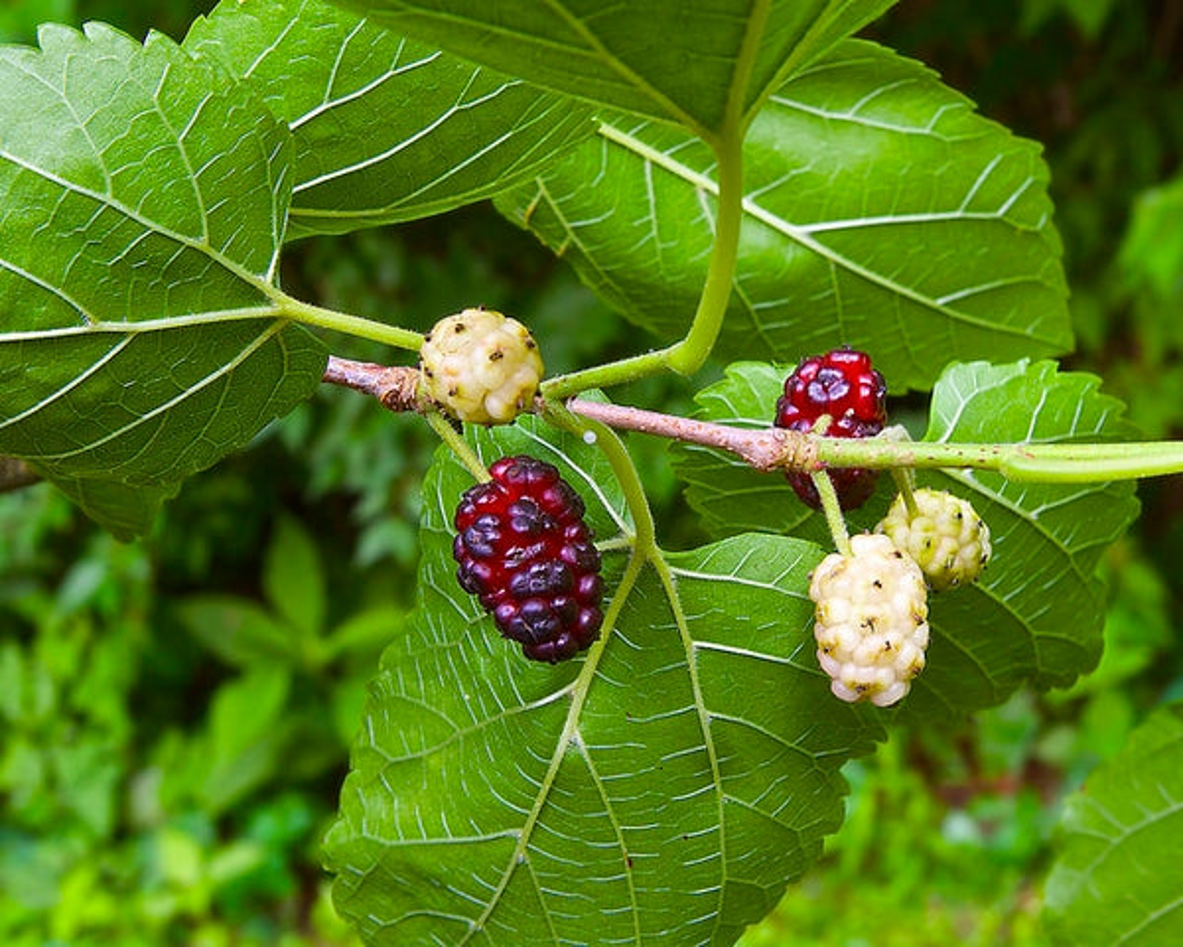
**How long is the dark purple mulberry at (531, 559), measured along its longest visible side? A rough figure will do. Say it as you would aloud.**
Two centimetres

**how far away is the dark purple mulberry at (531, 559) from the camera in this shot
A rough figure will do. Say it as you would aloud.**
Twenty-two centimetres

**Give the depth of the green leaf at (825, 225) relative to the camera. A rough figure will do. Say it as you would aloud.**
Twenty-nine centimetres

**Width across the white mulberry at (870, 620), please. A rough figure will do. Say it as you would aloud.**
One centimetre

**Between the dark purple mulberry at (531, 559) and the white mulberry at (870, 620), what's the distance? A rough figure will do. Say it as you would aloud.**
Four centimetres

